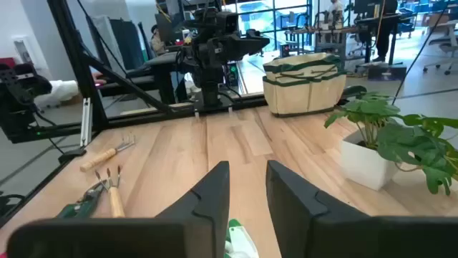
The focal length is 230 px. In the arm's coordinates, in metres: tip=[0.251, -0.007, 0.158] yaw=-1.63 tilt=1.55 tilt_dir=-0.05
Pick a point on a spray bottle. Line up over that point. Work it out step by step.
Spray bottle: at (240, 240)
Spot straight below the gripper: below the image
Gap right in the image ~ -0.014 m
Gap up in the image ~ 0.106 m
Image right, in the arm's axes = (cos(yaw), sin(yaw)) = (cos(-1.63), sin(-1.63)) = (-0.059, -0.998)
Image up, in the arm's axes = (-sin(yaw), cos(yaw)) = (0.998, -0.059)
Move = gap right * image right + gap up * image up = -0.014 * (-0.059, -0.998) + 0.106 * (0.998, -0.059) = (0.107, 0.008) m
New position = tip + move = (0.251, -0.007) + (0.107, 0.008) = (0.358, 0.001) m
Distance to move = sqrt(0.107**2 + 0.008**2) = 0.107 m
Lined up before the move (within 0.02 m)? 0.107 >= 0.02, so no
